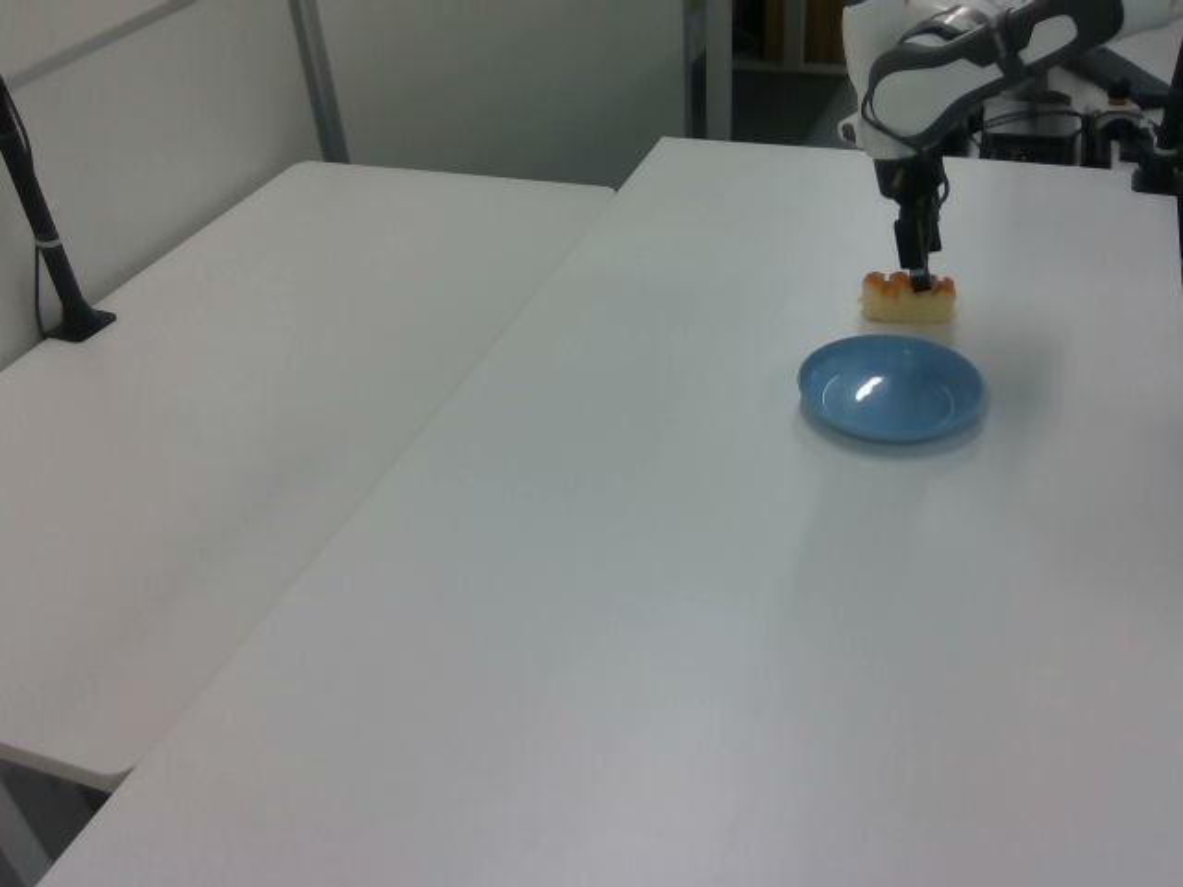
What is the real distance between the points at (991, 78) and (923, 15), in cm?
15.3
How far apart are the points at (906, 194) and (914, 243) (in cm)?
5.6
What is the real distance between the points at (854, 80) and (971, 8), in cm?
13.9
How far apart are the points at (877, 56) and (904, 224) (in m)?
0.191
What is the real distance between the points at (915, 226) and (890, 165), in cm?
7.6
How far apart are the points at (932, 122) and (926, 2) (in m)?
0.149
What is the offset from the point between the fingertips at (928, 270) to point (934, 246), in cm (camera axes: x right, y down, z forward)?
1.4, -3.4, 2.5
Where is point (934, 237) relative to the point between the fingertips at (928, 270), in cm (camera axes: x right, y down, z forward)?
1.2, -4.4, 1.7
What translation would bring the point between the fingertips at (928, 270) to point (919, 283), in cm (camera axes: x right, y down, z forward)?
-2.5, 2.3, -4.8
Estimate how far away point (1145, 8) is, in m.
0.969
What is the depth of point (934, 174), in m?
1.282
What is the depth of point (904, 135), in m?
1.134
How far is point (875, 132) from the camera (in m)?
1.255
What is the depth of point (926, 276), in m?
1.335
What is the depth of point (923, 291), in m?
1.349
